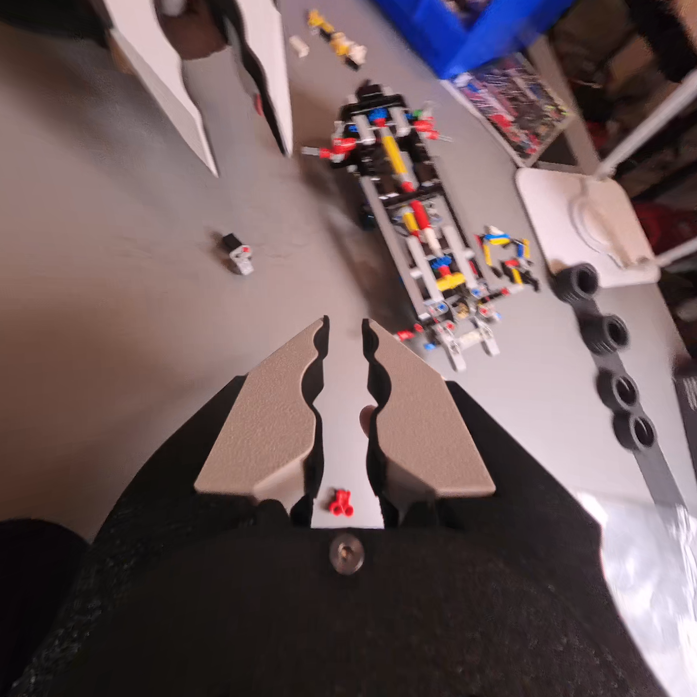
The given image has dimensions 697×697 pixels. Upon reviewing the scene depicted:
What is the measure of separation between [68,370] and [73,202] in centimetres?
11.4

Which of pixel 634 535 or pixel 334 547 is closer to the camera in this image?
pixel 334 547

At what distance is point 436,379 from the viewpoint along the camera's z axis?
9.5 cm

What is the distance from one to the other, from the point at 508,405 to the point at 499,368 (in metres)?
0.035

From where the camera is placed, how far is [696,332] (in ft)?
5.731

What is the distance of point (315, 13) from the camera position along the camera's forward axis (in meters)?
0.307

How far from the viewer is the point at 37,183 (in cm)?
19.0

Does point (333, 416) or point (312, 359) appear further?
point (333, 416)

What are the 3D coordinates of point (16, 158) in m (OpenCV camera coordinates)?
(-0.214, -0.123, 0.189)

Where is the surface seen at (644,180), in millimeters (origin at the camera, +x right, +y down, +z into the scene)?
(1965, -1113, 1938)

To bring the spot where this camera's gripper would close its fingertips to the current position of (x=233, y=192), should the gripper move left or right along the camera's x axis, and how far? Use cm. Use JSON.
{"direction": "left", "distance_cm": 9.1}

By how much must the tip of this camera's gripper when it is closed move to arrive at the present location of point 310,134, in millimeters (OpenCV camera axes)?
(-36, -186, 122)

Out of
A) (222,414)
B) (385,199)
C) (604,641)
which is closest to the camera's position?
(604,641)

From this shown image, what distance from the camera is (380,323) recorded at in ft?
0.812

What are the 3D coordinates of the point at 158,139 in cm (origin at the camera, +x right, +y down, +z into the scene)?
(-14.6, -16.0, 22.4)

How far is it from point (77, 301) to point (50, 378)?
48 mm

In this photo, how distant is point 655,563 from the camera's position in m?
0.251

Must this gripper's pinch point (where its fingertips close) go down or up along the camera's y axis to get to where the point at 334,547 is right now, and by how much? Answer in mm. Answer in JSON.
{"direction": "down", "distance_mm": 49}

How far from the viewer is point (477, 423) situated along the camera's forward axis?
79 millimetres

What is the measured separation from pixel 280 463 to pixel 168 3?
0.869 ft

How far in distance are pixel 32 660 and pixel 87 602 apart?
0.150m

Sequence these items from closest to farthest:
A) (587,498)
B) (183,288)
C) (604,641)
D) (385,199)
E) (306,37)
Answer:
(604,641) < (183,288) < (385,199) < (587,498) < (306,37)

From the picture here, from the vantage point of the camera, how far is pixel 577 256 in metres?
0.358

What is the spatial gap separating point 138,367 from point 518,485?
0.675 feet

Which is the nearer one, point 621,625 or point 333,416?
point 621,625

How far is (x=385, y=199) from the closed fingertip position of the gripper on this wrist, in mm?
125

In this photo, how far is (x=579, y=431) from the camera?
11.39 inches
